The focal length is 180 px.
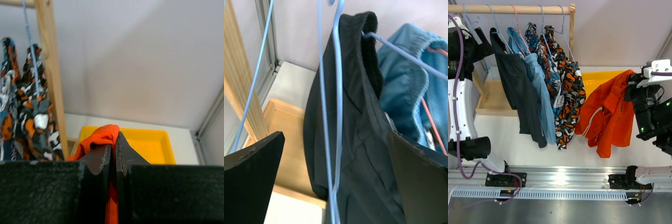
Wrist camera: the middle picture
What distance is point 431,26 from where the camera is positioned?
0.397 metres

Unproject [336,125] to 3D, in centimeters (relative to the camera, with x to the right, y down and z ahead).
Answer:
(0.1, 2.4, 35.8)

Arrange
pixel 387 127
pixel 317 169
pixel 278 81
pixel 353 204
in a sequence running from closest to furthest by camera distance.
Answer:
pixel 387 127
pixel 353 204
pixel 317 169
pixel 278 81

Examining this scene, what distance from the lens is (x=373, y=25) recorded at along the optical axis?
0.764ft

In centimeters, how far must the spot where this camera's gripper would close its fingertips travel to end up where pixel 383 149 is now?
10.9

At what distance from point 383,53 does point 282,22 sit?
328mm

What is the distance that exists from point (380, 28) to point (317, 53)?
8.54 inches

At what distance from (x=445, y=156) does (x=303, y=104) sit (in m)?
0.534

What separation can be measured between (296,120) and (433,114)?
1.319 ft

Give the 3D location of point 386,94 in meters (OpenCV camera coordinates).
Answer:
(0.087, -0.032, 0.316)

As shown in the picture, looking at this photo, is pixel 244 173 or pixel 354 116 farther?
pixel 354 116

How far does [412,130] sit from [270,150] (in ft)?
0.708

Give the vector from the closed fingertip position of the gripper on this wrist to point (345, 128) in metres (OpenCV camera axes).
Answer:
(0.017, 0.013, 0.189)

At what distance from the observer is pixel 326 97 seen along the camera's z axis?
346mm

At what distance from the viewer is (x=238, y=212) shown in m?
0.083

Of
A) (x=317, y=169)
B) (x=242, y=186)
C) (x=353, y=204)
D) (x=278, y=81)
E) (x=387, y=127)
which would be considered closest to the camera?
(x=242, y=186)

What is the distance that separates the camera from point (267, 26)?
1.530 ft

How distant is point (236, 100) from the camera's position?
25.4cm

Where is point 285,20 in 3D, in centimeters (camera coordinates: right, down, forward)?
(-13.7, -24.9, 49.8)

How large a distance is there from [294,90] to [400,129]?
0.402m

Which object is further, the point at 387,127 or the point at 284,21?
the point at 284,21

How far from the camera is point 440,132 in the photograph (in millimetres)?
262

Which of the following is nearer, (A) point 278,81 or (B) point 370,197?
(B) point 370,197

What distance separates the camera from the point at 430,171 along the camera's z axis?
8.3cm

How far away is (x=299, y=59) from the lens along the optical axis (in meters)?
0.625

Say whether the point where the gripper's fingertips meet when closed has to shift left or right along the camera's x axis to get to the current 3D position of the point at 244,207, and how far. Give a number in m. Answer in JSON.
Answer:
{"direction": "left", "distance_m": 0.043}

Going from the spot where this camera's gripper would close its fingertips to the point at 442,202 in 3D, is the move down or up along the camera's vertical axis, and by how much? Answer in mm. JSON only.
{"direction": "down", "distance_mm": 22}
